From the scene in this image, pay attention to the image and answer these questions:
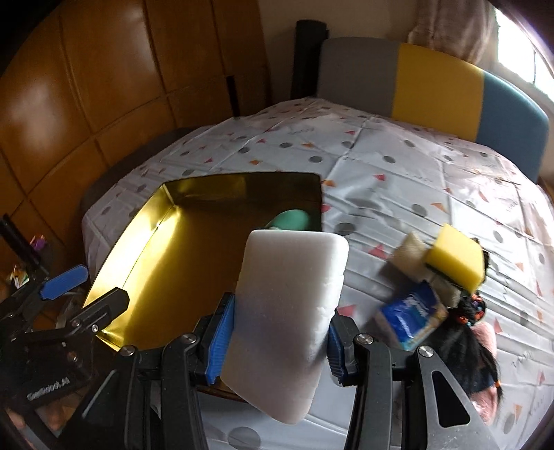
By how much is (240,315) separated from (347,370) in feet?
0.20

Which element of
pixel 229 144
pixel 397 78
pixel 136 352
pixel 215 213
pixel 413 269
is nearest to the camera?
pixel 136 352

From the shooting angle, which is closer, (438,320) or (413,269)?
(438,320)

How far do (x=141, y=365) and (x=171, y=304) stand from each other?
190mm

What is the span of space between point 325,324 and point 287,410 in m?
0.05

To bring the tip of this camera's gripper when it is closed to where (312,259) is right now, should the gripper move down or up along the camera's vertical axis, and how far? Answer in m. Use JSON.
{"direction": "up", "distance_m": 0.029}

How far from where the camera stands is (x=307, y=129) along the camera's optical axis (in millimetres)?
499

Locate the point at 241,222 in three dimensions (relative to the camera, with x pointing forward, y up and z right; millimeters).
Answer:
(306, 28, -49)

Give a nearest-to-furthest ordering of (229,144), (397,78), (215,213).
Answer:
1. (215,213)
2. (229,144)
3. (397,78)

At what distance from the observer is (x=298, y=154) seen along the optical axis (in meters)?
0.42

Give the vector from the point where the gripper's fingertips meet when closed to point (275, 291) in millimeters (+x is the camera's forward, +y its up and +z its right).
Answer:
(-31, 13, -1)

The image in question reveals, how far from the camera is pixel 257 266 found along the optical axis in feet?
0.36

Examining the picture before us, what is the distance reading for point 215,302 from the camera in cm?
23.0

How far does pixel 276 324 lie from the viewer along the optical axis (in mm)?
93

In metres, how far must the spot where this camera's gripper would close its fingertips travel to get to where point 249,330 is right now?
0.03

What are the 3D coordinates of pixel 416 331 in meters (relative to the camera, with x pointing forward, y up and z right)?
(0.157, -0.086, 0.134)

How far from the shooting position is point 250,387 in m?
0.09

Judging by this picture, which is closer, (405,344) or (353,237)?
(405,344)

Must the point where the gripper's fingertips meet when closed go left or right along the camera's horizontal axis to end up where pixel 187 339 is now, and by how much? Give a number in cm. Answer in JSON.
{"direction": "left", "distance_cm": 3.7}

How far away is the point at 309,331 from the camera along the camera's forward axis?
8.5 cm

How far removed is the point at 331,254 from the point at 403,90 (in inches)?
35.98

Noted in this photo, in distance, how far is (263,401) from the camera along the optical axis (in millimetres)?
86

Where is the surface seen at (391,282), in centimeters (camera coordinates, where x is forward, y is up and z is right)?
(21.9, -4.7, 13.4)

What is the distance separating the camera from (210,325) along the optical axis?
0.287 feet

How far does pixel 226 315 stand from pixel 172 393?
5.1cm

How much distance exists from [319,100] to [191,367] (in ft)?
3.02

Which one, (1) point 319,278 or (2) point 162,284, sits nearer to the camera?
(1) point 319,278
